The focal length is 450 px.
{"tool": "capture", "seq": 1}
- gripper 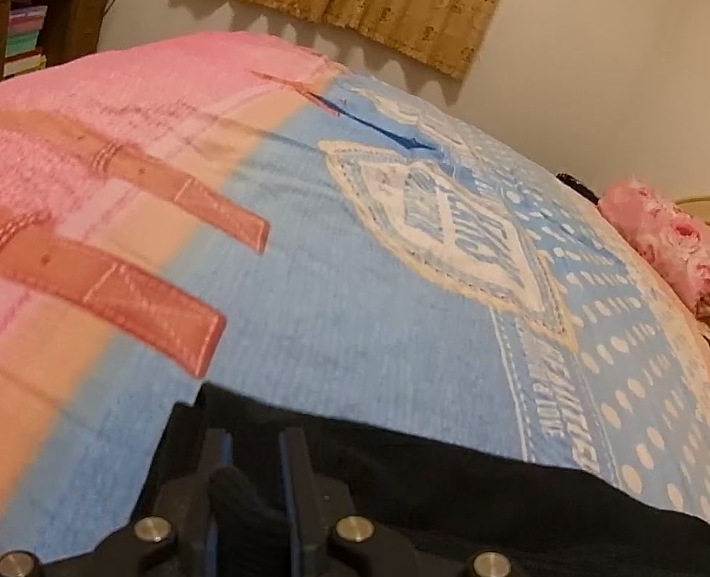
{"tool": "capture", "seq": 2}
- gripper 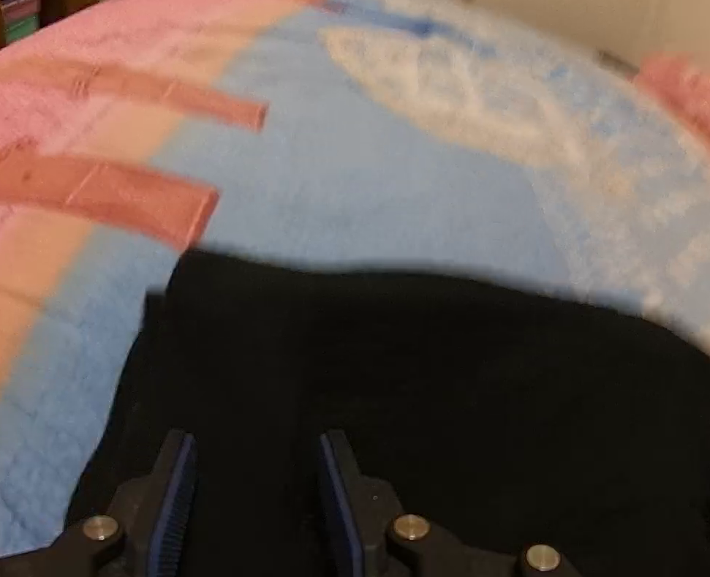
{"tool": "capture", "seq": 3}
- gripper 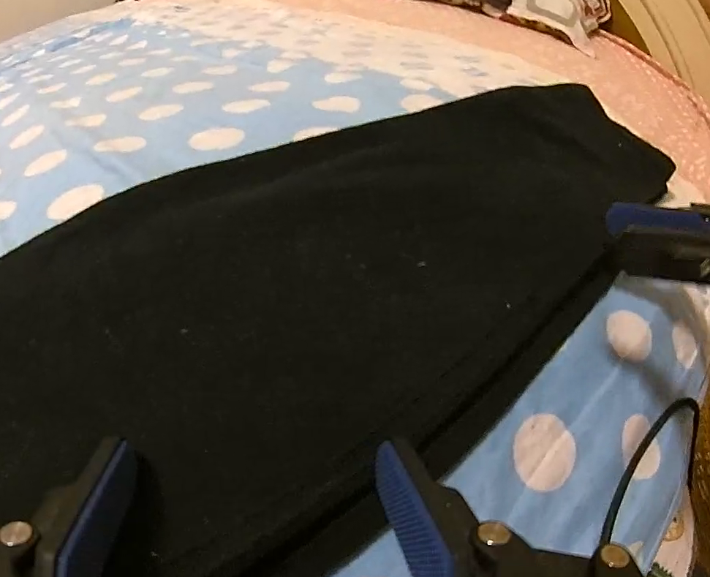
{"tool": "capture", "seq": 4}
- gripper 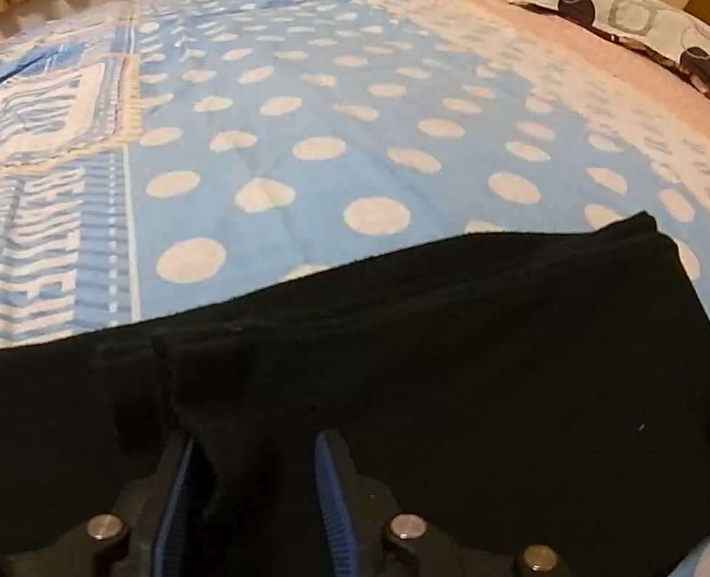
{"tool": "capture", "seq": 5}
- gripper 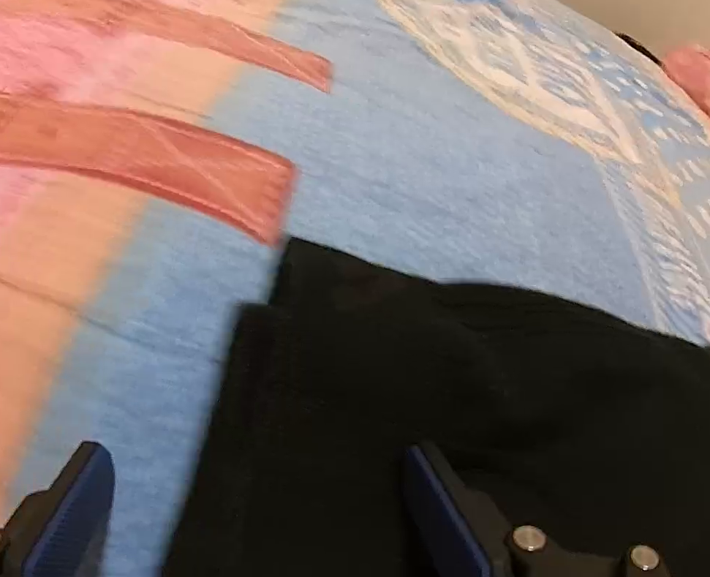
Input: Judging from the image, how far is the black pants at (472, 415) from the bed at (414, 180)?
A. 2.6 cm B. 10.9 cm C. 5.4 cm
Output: B
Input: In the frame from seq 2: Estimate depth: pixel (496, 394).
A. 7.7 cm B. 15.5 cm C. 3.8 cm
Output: B
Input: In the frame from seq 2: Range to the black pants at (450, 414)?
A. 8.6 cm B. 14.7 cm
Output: B
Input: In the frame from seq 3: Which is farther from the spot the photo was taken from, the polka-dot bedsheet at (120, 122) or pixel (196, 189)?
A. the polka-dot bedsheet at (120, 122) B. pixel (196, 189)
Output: A
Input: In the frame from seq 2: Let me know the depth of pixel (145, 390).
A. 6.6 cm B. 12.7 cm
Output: B
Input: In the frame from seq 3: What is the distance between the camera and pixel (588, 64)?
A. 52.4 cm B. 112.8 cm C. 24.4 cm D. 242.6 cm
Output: A
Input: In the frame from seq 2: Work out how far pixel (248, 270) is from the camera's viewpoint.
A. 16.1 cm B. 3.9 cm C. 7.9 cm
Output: A
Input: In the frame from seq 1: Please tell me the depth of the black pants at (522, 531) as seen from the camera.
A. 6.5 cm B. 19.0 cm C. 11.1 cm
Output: B
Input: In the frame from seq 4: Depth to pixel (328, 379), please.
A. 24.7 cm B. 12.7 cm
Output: B
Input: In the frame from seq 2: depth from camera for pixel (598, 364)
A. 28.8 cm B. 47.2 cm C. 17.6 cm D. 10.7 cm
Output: C
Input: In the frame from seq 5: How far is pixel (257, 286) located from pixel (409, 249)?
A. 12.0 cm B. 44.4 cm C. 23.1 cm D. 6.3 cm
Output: D
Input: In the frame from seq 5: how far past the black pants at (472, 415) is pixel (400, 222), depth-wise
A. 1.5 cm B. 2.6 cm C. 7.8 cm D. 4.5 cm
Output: D
